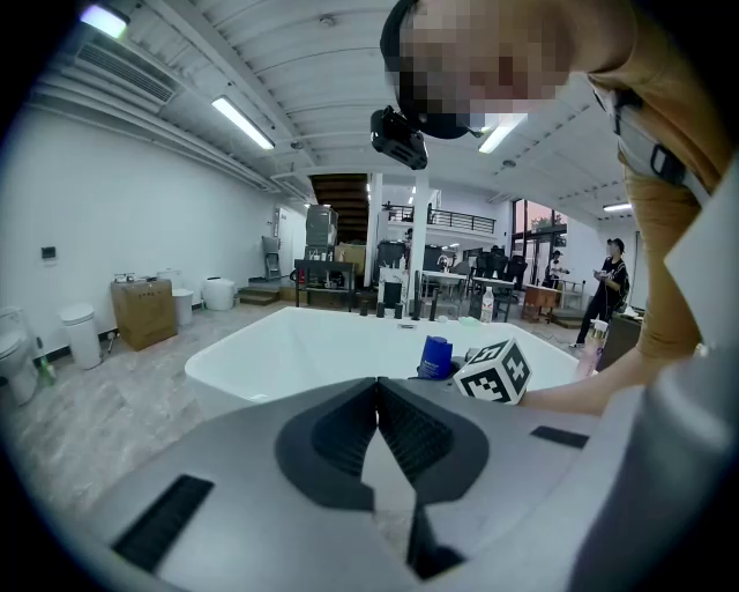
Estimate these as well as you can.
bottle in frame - yes
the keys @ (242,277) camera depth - not in frame
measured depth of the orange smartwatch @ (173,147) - not in the image
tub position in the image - (311,346)
